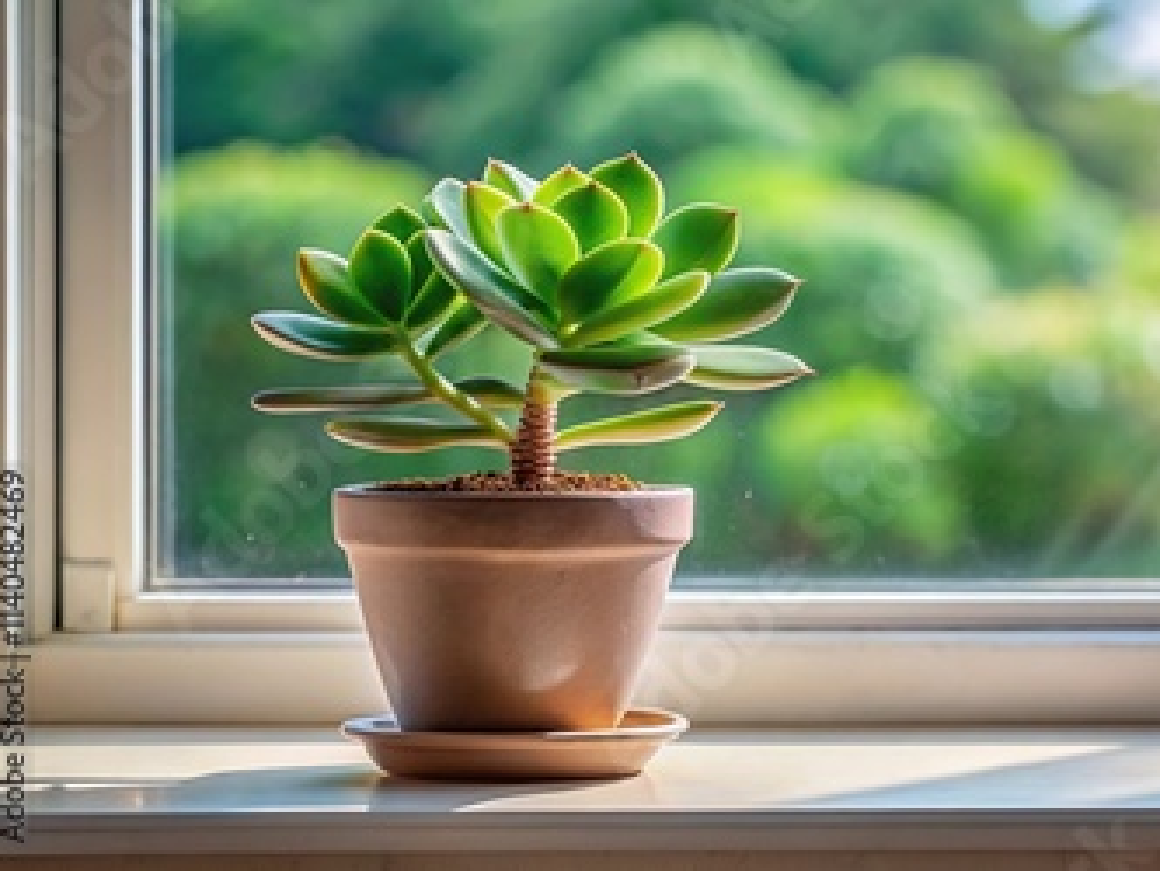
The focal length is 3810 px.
| viewer distance to the plant stem @ (454, 395) | 4 ft |
| camera depth of the terracotta saucer | 4 ft |
| camera depth of the terracotta pot | 4 ft |
